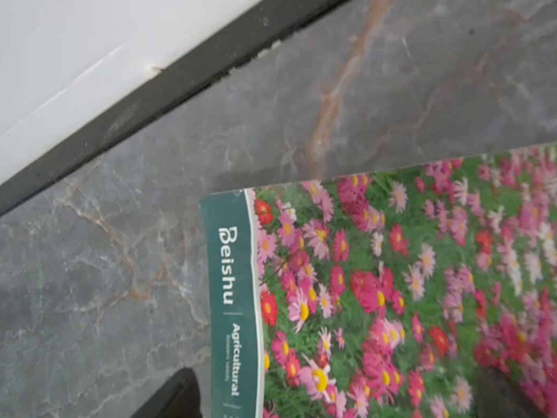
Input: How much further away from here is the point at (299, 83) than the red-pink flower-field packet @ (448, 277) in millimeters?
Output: approx. 34 mm
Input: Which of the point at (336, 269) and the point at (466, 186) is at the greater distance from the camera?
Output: the point at (336, 269)
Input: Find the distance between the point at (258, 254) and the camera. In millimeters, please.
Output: approx. 136 mm
